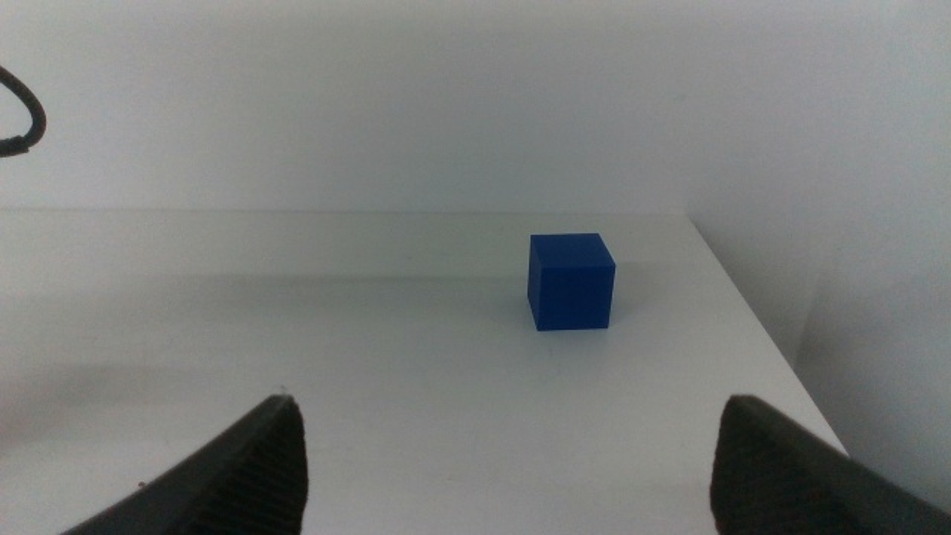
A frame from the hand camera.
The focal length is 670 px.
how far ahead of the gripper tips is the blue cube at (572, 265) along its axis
322 millimetres.
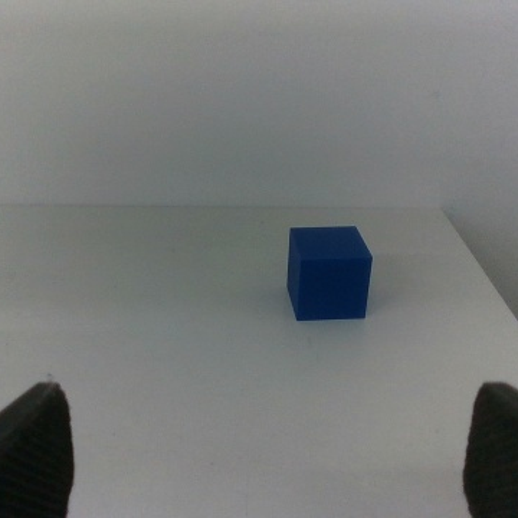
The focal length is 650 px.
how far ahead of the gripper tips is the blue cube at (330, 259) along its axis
320 millimetres.
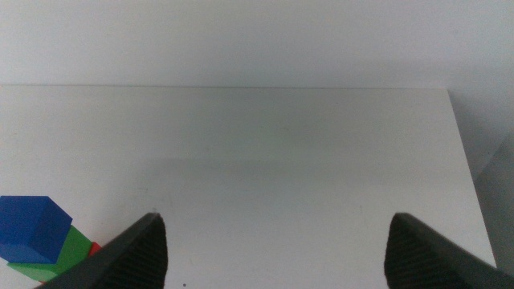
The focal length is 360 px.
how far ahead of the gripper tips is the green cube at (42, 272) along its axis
209 millimetres.
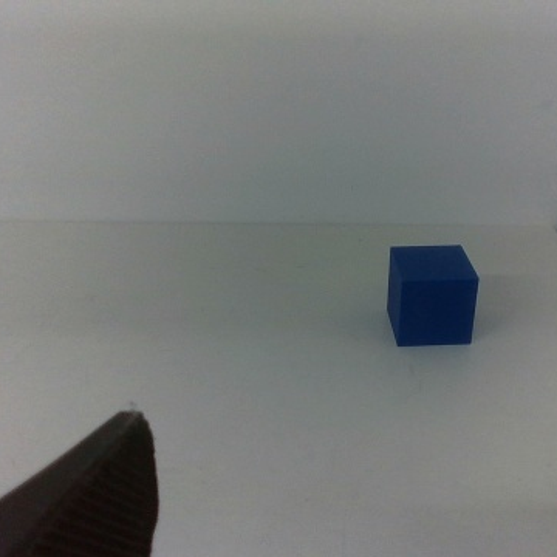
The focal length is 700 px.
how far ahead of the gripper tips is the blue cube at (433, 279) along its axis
320 millimetres.
